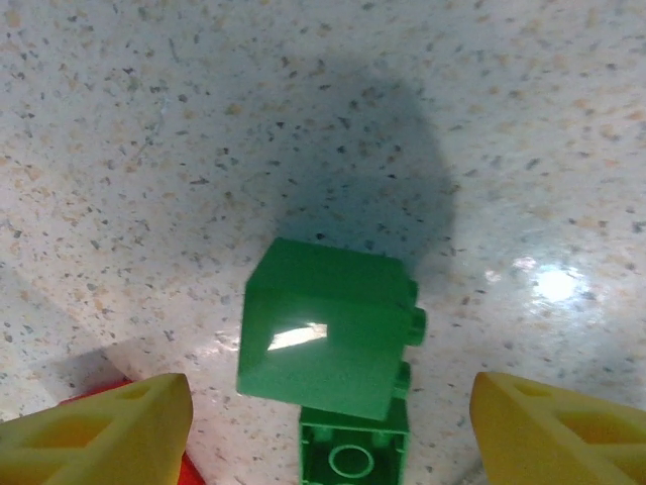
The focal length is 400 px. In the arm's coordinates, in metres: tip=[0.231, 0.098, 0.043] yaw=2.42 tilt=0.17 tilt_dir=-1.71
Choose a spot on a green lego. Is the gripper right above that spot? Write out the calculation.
Green lego: pixel (330, 318)
Where the gripper would land: (331, 384)
Gap right in the picture ~ 0.000 m
Gap up in the picture ~ 0.018 m
Picture right, in the arm's axes = (cos(yaw), sin(yaw)) = (cos(2.42), sin(2.42)) = (-0.751, 0.661)
Picture up, in the arm's axes = (-sin(yaw), cos(yaw)) = (-0.661, -0.751)
Move = gap right * picture right + gap up * picture up = 0.000 * (-0.751, 0.661) + 0.018 * (-0.661, -0.751) = (-0.012, -0.014) m
New position = tip + move = (0.231, 0.098) + (-0.012, -0.014) = (0.219, 0.084) m
Distance to move = sqrt((-0.012)**2 + (-0.014)**2) = 0.018 m
Lined up (within 0.02 m)? 0.018 < 0.02, so yes
